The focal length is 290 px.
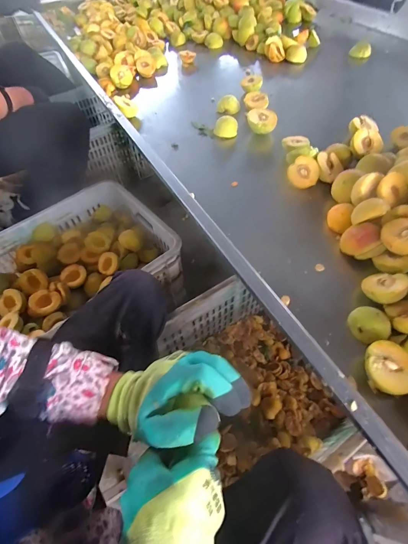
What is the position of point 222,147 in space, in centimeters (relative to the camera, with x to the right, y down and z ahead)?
(4.4, -30.3, 70.6)

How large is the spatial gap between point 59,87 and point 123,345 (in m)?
1.32

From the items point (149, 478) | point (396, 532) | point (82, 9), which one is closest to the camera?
point (149, 478)

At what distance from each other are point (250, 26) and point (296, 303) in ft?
3.65

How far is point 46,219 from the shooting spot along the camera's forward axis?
0.79m

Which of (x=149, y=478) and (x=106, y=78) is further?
(x=106, y=78)

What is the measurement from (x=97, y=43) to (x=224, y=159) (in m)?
0.74

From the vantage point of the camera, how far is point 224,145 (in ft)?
2.33

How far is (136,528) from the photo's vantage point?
8.51 inches

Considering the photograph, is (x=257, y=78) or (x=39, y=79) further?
(x=39, y=79)

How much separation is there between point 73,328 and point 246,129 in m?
0.62

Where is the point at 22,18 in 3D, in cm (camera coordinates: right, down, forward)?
(-113.7, -158.7, 181.3)

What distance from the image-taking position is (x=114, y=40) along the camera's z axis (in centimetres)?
100.7

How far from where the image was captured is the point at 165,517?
8.58 inches

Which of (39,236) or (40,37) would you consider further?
(40,37)

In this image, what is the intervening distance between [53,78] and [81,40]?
0.31 m

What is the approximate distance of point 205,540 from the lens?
0.758ft

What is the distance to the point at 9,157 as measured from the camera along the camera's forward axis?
35.17 inches

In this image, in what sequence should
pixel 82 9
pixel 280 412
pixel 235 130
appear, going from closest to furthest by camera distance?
1. pixel 280 412
2. pixel 235 130
3. pixel 82 9

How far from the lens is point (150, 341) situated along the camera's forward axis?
1.421ft

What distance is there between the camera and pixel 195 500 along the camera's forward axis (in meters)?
0.23

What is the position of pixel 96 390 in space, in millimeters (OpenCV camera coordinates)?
(-111, 122, 299)

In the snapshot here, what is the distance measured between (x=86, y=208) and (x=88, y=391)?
66.9cm
